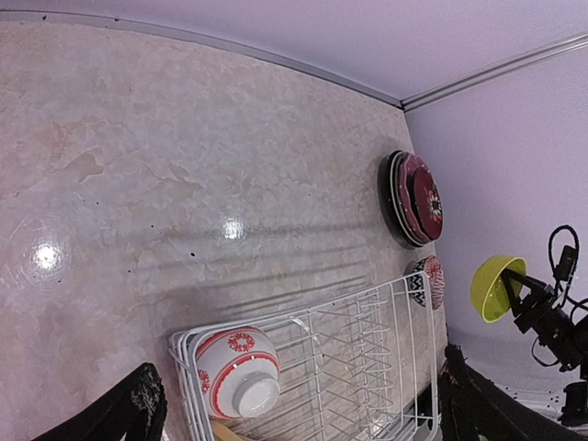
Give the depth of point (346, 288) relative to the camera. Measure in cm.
Close to 52.8 centimeters.
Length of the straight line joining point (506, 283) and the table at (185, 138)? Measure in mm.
Around 519 millimeters.
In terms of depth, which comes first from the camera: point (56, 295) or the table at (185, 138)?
That would be point (56, 295).
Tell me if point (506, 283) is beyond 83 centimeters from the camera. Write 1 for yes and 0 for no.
0
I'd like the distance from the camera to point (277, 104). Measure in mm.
It's about 496 millimeters away.
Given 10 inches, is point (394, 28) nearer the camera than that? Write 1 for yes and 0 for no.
0
